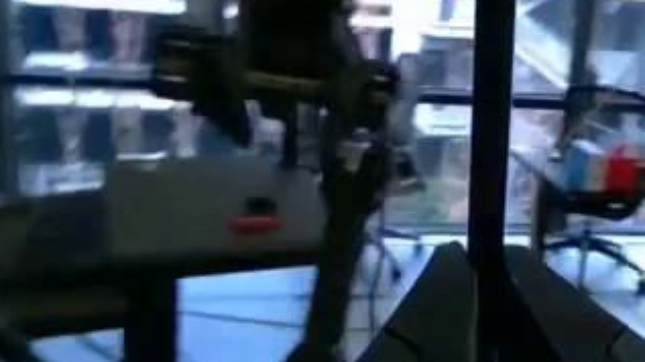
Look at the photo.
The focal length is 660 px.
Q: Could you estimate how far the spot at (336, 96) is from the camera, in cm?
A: 49.7
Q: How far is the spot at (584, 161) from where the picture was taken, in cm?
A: 247.6
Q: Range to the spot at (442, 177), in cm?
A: 416.2
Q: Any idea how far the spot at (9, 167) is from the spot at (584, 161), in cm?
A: 310.6
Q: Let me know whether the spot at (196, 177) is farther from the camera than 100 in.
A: no
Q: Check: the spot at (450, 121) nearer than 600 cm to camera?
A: yes
